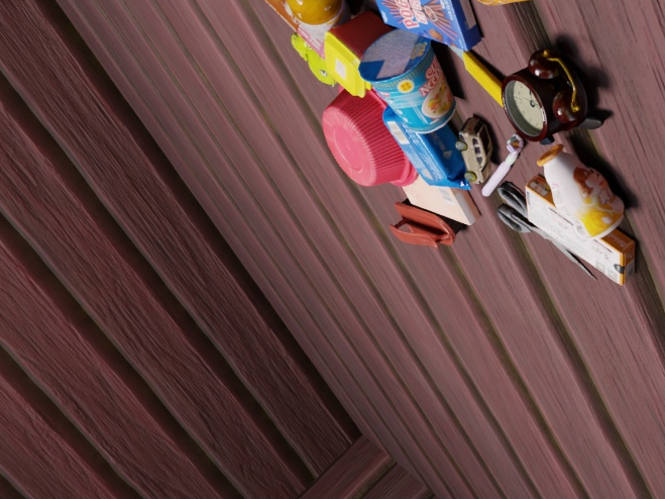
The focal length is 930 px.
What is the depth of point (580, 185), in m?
0.993
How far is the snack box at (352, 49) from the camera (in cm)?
120.5
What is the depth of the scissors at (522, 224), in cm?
122.9
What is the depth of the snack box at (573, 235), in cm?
112.7
